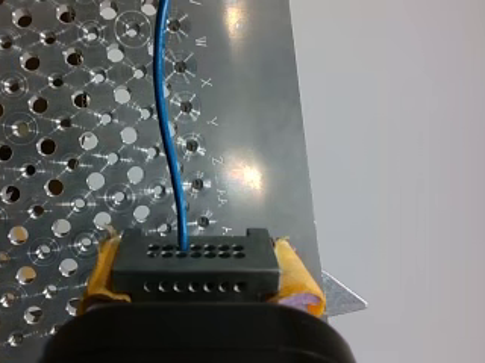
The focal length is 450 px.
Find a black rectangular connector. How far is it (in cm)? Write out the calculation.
Pixel: (228, 271)
Endpoints: (112, 267), (277, 265)
Apparent size = √((277 − 112)² + (267 − 265)²) = 165 px
Actual size ≈ 3.9 cm
Distance = focal length × actual size ÷ apparent size = 450 × 3.9 ÷ 165 = 10.6 cm
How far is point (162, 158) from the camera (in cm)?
22.9
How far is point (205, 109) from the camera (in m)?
0.23
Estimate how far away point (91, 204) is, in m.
0.22
